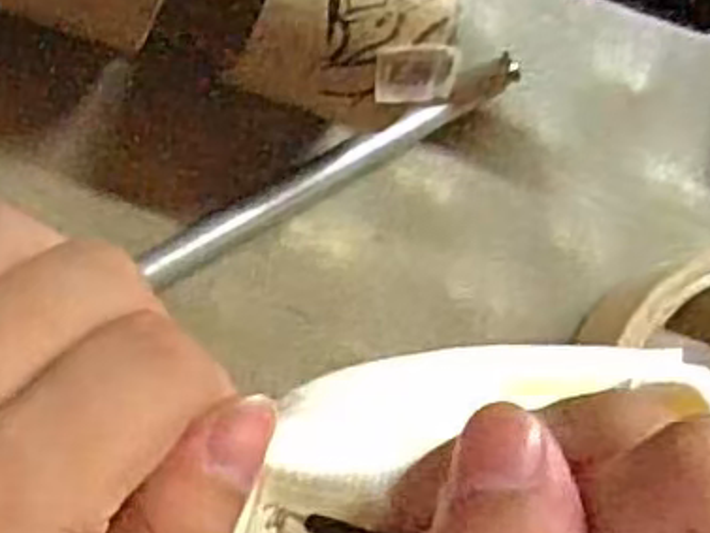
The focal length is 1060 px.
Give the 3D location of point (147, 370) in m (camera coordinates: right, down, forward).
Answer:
(-0.032, 0.016, 0.155)

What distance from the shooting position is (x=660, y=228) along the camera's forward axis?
0.986 feet

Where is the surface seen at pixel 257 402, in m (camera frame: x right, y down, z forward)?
(-0.017, 0.022, 0.171)

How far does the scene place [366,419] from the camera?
0.658 ft

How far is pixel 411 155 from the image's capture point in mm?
270

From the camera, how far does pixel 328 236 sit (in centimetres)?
25.8

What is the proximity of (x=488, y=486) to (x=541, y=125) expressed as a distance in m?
0.151

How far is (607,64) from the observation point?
0.983 ft

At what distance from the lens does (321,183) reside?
0.257m

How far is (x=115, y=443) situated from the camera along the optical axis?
151 millimetres

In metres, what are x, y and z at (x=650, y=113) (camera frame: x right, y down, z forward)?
(0.074, -0.040, 0.305)

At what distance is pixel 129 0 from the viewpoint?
0.680 feet

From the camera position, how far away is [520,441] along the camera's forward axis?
6.30 inches
